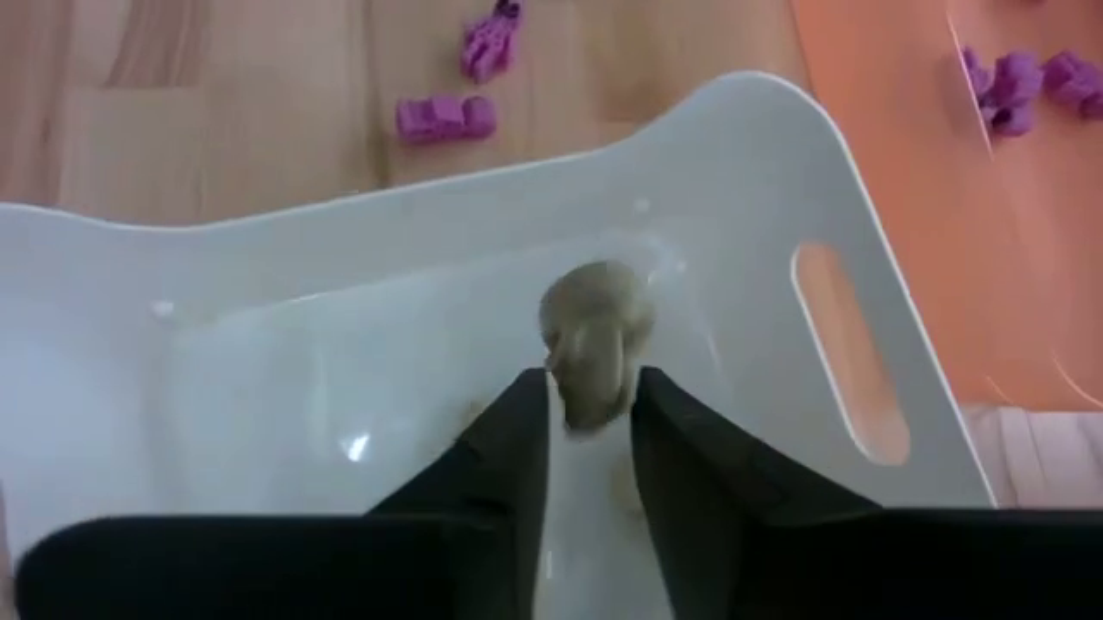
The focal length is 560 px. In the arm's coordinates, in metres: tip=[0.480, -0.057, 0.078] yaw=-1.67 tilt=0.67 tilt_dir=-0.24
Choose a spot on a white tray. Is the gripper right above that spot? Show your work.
White tray: at (345, 295)
Spot straight below the gripper: (602, 401)
Gap right in the image ≈ -0.068 m
Gap up in the image ≈ 0.040 m
Image right, in the arm's axes = (cos(yaw), sin(yaw)) = (cos(-1.67), sin(-1.67)) = (-0.099, -0.995)
Image up, in the arm's axes = (-sin(yaw), cos(yaw)) = (0.995, -0.099)
Move = gap right * image right + gap up * image up = -0.068 * (-0.099, -0.995) + 0.040 * (0.995, -0.099) = (0.047, 0.064) m
Target = tip + move = (0.480, -0.057) + (0.047, 0.064) = (0.527, 0.007) m
Distance to move = sqrt(0.047^2 + 0.064^2) = 0.079 m
Lined up (within 0.02 m)? 0.079 >= 0.02, so no
